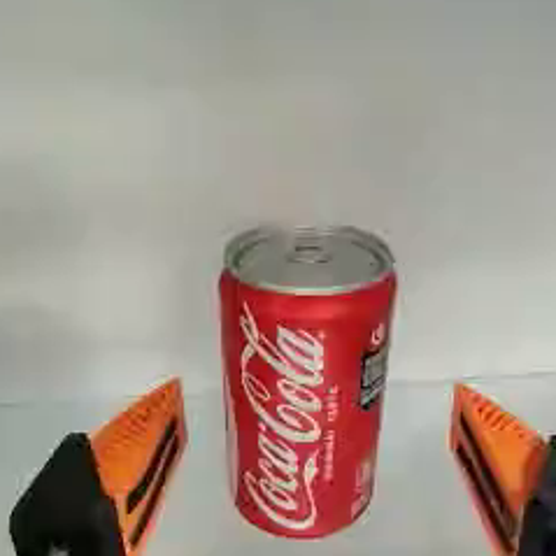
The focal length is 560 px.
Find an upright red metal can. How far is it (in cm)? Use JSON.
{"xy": [305, 385], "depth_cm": 16.9}
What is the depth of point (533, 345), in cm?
31.9
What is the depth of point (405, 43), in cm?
23.7
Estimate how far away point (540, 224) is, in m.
0.286
